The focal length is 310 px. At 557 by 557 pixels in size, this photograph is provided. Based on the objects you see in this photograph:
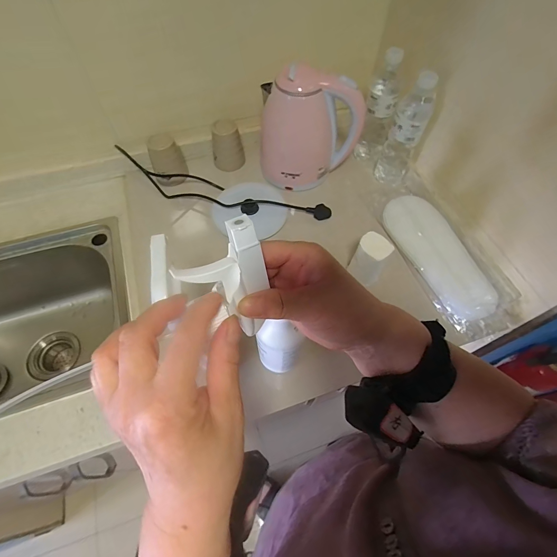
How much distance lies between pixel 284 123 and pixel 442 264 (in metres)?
0.402

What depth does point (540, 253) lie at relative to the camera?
19.28 inches

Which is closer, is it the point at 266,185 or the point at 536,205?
the point at 536,205

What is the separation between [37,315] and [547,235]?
102.6cm

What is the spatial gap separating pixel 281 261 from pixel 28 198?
0.785 meters

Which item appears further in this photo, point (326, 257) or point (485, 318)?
point (485, 318)

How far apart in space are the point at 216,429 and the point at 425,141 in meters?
0.676

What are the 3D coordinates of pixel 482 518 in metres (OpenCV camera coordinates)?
(0.135, 0.159, 0.206)

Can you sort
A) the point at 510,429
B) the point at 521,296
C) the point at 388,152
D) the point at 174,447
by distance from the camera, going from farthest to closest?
1. the point at 388,152
2. the point at 521,296
3. the point at 510,429
4. the point at 174,447

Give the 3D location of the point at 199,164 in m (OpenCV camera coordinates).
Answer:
(-0.187, -0.270, 0.740)

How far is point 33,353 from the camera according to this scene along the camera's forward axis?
694 millimetres

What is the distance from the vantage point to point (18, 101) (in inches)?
26.90

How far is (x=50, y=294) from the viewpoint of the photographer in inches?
31.50

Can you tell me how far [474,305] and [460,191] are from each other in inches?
8.51

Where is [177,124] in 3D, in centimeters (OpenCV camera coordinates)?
(-25.9, -39.4, 79.8)

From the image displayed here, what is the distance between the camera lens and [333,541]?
0.254 m

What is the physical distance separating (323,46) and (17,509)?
4.725 ft

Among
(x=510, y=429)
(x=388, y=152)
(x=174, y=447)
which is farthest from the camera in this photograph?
(x=388, y=152)

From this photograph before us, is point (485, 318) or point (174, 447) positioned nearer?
point (174, 447)

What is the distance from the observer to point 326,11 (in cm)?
73.8

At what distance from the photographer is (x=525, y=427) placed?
0.812ft

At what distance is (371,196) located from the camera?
680mm

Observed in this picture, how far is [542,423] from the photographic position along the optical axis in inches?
9.64
